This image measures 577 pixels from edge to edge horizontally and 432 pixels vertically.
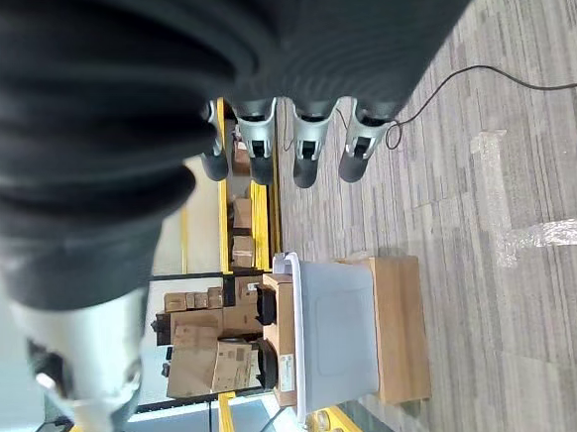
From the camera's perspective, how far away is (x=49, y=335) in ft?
0.251

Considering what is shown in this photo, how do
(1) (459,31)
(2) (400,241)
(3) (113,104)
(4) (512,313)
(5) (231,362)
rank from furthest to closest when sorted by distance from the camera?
(5) (231,362)
(2) (400,241)
(1) (459,31)
(4) (512,313)
(3) (113,104)

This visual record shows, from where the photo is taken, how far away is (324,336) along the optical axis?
1.063 metres

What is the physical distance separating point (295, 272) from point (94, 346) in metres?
0.986

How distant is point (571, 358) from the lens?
2.339ft

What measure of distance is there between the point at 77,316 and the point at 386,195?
4.560 feet

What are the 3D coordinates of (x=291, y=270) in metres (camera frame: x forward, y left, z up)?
(1.159, -0.013, -0.203)

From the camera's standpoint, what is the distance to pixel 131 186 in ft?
0.223

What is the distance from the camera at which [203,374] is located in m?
2.282

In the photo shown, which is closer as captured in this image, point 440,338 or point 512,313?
point 512,313

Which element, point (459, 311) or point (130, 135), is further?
point (459, 311)

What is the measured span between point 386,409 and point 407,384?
0.341 metres

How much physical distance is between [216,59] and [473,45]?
1163 mm

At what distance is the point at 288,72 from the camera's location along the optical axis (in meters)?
0.082

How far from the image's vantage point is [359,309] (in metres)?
1.123

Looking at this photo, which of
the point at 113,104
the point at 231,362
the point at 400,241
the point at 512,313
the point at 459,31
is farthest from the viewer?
the point at 231,362

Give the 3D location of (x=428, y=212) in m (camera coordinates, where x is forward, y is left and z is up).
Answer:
(1.140, -0.492, 0.011)

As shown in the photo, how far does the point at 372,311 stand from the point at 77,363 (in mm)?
1158

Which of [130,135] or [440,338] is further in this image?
[440,338]

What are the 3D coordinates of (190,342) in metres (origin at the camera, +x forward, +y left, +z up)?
(2.289, 0.743, -0.964)

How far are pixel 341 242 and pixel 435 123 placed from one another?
82.5 cm

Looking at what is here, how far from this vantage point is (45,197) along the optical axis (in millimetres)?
60

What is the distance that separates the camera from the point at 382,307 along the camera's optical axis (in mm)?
1131
